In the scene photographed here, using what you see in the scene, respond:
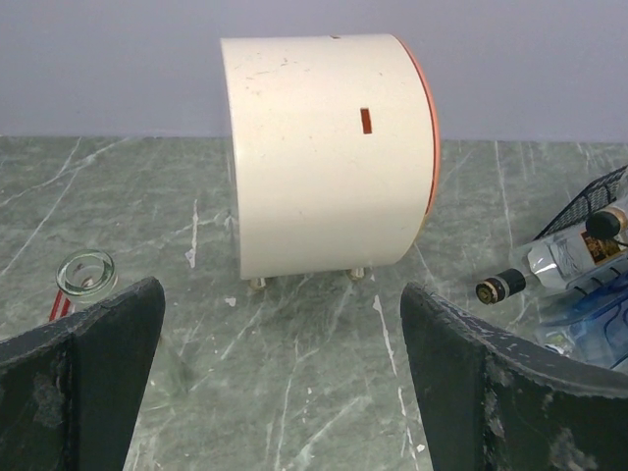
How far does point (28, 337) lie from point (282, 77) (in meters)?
0.298

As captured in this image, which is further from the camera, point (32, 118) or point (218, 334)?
point (32, 118)

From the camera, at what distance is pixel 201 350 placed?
18.12 inches

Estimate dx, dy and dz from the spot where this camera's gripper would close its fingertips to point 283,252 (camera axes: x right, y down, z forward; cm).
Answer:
(-1.7, -0.3, 23.6)

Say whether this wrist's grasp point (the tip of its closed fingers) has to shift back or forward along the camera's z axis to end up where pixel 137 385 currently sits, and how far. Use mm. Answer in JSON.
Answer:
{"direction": "back", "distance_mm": 27}

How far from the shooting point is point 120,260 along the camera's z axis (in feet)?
1.648

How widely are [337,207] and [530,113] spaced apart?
1.676 ft

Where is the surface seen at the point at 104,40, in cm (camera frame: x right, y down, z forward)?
(-25.4, -23.6, 50.2)

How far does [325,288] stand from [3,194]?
43.0 centimetres

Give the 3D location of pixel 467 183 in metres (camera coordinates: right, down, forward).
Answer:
(0.238, -0.080, 0.665)

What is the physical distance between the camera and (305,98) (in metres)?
0.339

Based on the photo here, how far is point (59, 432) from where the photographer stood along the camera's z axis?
0.082 m

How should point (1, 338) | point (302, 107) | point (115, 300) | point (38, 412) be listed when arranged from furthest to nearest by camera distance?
point (1, 338)
point (302, 107)
point (115, 300)
point (38, 412)

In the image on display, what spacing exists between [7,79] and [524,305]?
0.729 m

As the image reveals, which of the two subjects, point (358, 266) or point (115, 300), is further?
point (358, 266)

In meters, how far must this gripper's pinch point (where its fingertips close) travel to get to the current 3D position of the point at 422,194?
0.248

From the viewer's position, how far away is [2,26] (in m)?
0.472

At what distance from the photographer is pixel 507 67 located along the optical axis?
620mm

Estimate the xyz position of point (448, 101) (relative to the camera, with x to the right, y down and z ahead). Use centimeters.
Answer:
(20.6, -20.5, 65.6)

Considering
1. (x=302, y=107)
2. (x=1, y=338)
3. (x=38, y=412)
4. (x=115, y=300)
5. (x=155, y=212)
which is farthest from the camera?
(x=155, y=212)

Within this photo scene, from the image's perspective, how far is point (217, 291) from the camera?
1.643ft

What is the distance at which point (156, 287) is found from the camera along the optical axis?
141 millimetres

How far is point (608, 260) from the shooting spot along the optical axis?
20.81 inches

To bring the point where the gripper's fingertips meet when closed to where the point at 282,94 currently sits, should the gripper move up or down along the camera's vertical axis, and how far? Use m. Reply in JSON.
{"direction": "up", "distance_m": 0.130}

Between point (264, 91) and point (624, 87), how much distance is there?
0.646 metres

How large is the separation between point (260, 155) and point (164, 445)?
297mm

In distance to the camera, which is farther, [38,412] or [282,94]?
[282,94]
